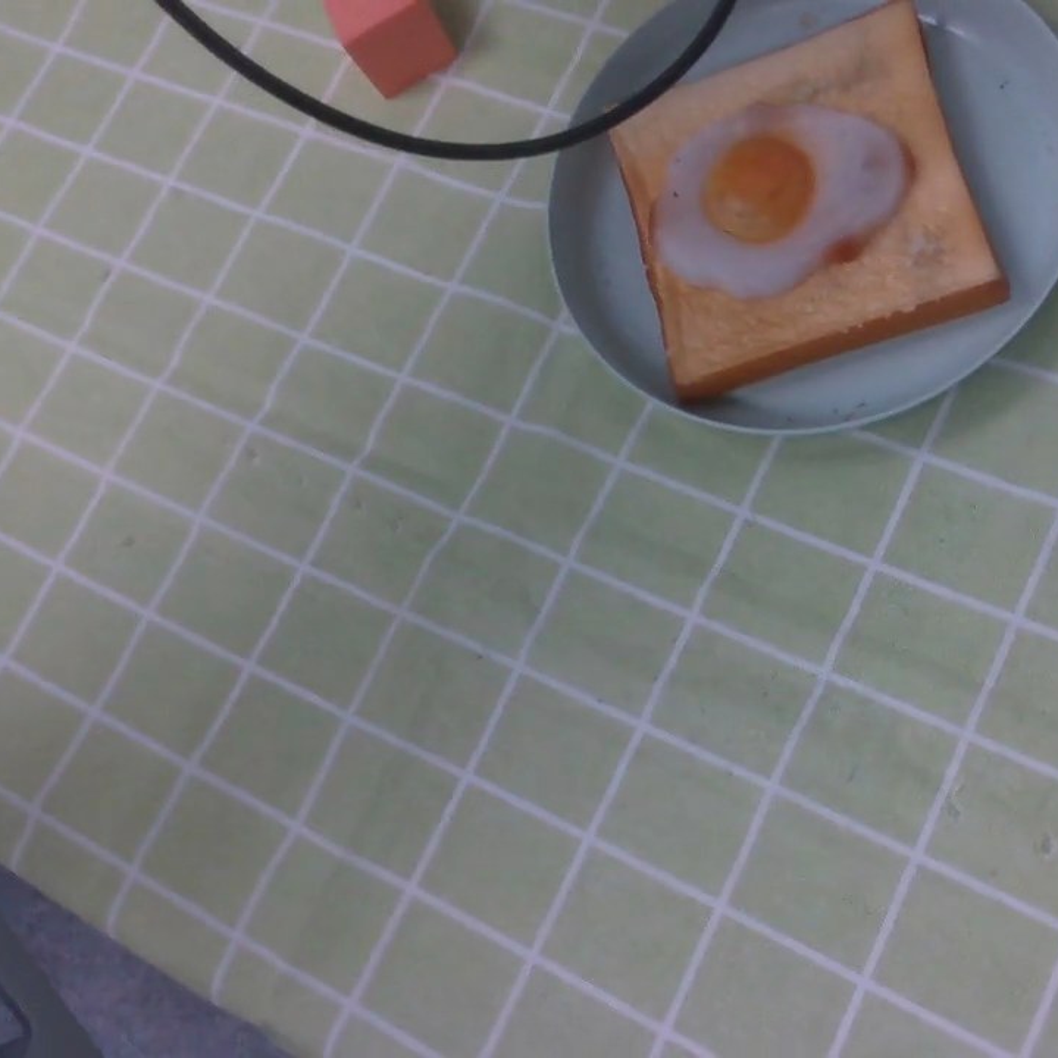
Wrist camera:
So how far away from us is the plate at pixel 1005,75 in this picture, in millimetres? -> 464 mm.
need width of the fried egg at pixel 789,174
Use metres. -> 0.089 m
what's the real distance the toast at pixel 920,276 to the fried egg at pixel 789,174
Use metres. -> It comes to 0.061 m.
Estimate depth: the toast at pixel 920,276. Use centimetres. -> Close to 43.5 cm.
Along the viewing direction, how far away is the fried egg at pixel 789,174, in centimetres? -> 45.6 cm from the camera.
